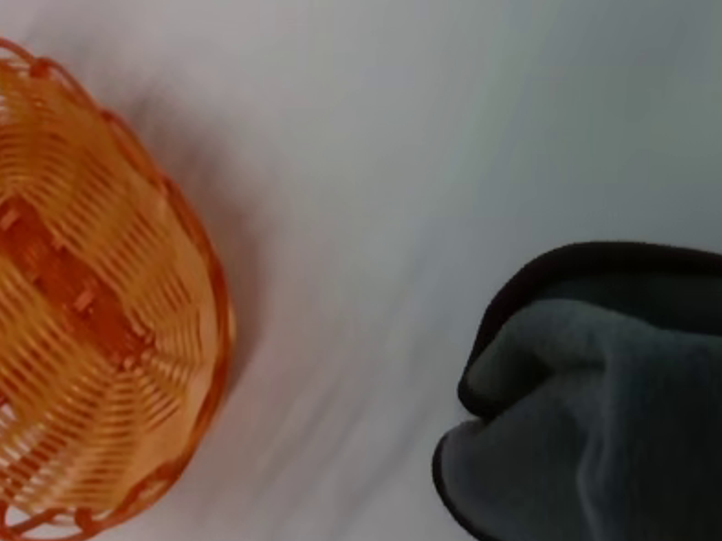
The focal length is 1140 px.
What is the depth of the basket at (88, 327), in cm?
34.8
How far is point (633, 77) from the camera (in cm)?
34.0
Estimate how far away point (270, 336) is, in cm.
35.1
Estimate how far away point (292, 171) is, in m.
0.353
